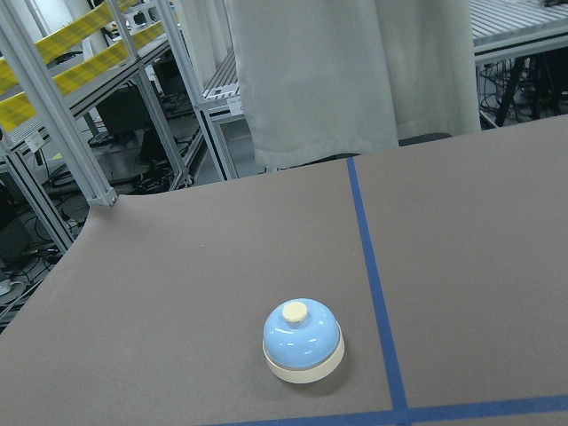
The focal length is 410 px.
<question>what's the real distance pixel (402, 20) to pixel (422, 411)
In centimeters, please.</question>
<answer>98.6 cm</answer>
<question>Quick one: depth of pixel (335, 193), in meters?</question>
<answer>0.550 m</answer>
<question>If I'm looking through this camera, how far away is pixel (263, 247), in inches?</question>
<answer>19.4 in</answer>
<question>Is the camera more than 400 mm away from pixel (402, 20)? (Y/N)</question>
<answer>Y</answer>
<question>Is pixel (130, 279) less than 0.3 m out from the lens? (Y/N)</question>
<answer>N</answer>
